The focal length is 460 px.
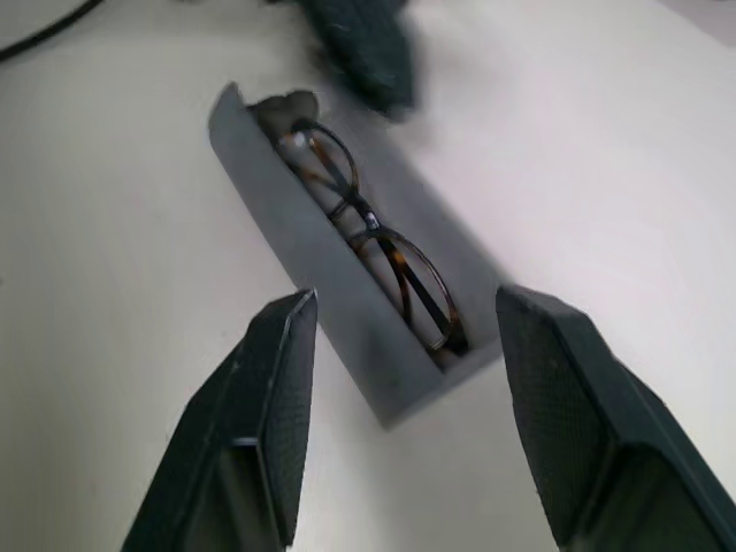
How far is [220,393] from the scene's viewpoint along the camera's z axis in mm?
66

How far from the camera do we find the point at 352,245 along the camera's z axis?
193 mm

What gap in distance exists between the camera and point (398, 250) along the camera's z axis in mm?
196

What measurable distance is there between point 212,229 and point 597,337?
0.163 metres

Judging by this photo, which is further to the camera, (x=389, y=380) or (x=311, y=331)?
(x=389, y=380)

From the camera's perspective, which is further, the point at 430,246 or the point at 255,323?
the point at 430,246

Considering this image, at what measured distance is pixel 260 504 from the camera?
0.063 meters

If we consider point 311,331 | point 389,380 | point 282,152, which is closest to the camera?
point 311,331

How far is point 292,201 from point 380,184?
0.050 m

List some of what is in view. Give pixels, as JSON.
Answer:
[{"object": "glasses", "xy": [380, 246]}]

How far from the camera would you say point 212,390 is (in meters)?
0.066

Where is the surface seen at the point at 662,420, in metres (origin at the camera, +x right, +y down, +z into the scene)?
(0.040, 0.019, 0.060)

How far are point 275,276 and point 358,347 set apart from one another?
0.159 feet

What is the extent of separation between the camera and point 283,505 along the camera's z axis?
7.0 cm

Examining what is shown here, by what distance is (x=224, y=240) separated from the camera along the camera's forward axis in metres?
0.193

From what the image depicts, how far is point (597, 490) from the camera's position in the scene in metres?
0.062

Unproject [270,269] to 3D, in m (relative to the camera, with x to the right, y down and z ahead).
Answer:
(-0.038, -0.002, 0.188)

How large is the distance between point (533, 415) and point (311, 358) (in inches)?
1.71
